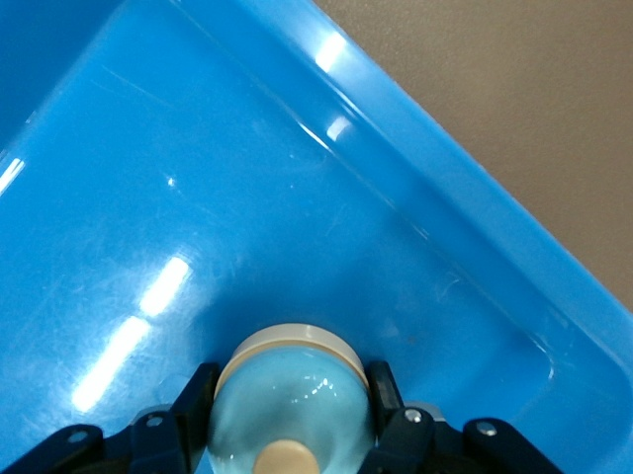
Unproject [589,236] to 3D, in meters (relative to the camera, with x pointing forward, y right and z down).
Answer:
(0.151, 0.108, -0.001)

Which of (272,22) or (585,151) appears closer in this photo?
(272,22)

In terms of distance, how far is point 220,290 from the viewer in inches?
5.91

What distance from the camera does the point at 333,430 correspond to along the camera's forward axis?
116 mm

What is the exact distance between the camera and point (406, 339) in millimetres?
153

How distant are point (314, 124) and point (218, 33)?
4.6cm

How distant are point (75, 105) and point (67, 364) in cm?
10.2

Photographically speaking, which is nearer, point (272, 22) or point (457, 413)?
point (272, 22)

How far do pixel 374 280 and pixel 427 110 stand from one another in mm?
68

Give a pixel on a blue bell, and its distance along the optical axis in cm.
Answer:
[293, 398], 11.6 cm

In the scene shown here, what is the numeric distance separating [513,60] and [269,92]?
0.092 m

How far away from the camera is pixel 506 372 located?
154 mm

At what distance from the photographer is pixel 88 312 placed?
5.94 inches

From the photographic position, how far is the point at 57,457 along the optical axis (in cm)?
9.5

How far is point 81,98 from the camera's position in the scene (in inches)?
5.50

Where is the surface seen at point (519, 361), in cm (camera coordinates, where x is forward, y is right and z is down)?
(15.3, 8.1, 5.0)

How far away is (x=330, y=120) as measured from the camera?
5.18 inches

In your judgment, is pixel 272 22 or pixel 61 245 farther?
pixel 61 245
